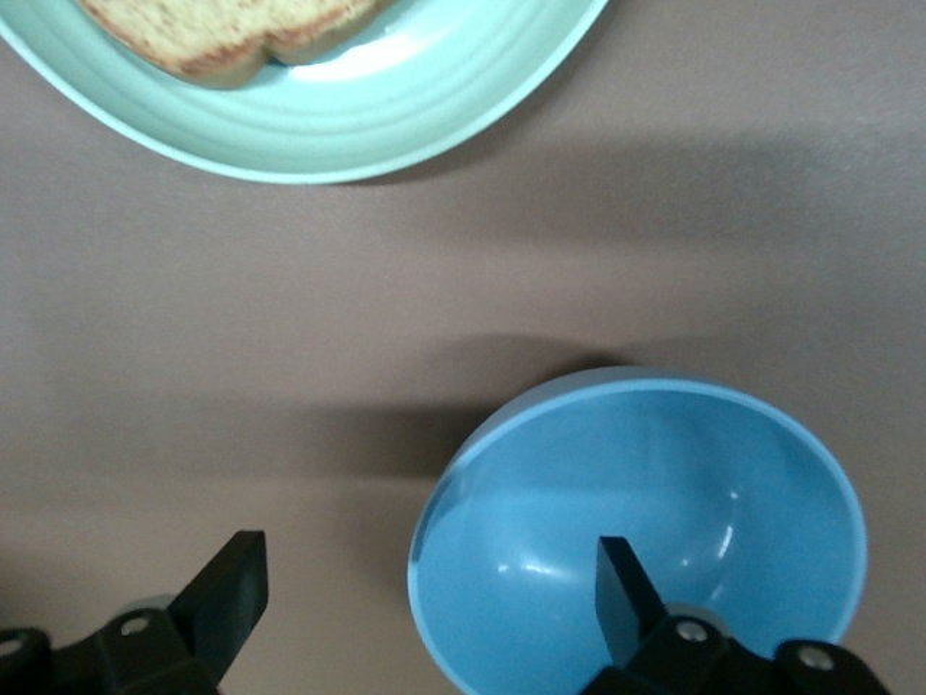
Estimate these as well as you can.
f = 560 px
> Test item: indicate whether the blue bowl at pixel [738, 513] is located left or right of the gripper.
right
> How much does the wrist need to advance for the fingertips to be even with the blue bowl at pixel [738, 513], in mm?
35mm
